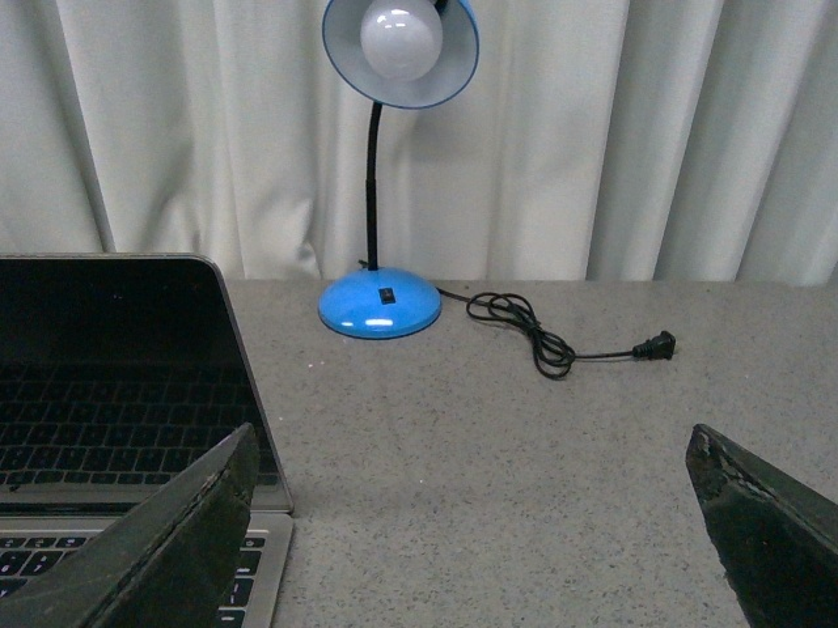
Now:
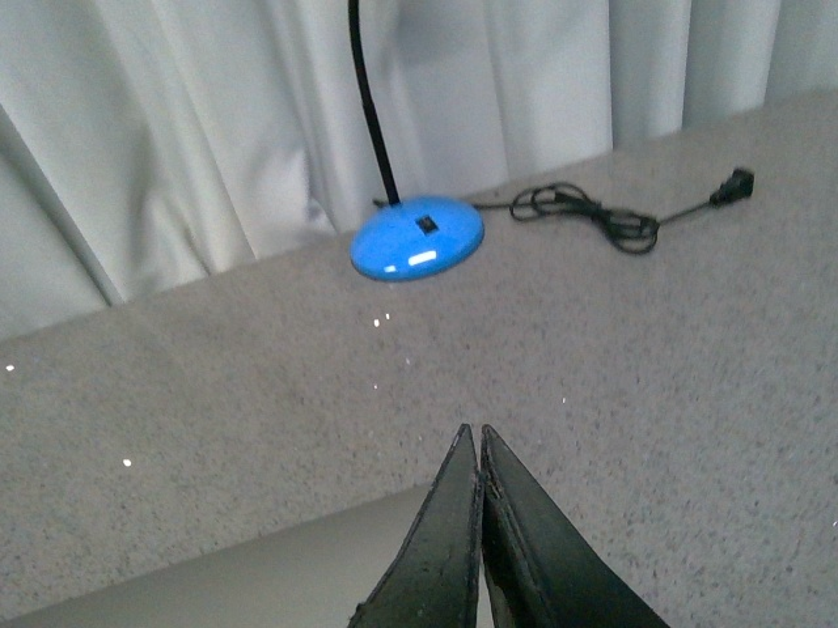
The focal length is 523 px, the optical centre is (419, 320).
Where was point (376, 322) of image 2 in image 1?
[310, 365]
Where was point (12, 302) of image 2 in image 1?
[30, 250]
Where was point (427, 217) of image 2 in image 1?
[389, 290]
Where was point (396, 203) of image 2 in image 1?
[373, 269]
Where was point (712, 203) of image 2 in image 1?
[634, 354]
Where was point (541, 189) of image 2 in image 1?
[500, 295]
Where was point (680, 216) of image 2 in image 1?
[603, 356]
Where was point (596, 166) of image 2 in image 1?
[561, 290]
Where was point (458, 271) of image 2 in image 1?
[399, 344]
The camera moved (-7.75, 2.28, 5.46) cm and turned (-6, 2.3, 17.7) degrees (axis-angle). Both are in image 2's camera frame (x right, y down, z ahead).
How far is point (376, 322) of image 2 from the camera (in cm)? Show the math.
Match in image 1: (310, 365)
Lens distortion: small
Without the rotation = (310, 365) rotated by (6, -2.3, -17.7) degrees = (300, 345)
Disparity in x = 300 - 376 = -76 px
Pixels from centre = 300 - 419 = -119 px
Depth = (focal length * move right - pixels from centre * move ahead) / disparity = (523 * (-7.75) - (-119) * 5.46) / (-76) = (-4053.25 - (-649.74)) / (-76) = -3403.51 / (-76) = 44.8 cm
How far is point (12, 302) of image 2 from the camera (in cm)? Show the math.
Match in image 1: (30, 250)
Lens distortion: small
Without the rotation = (30, 250) rotated by (6, -2.3, -17.7) degrees = (-18, 322)
Disparity in x = -18 - 12 = -30 px
Pixels from centre = -18 - 419 = -437 px
Depth = (focal length * move right - pixels from centre * move ahead) / disparity = (523 * (-7.75) - (-437) * 5.46) / (-30) = (-4053.25 - (-2386.02)) / (-30) = -1667.23 / (-30) = 55.6 cm
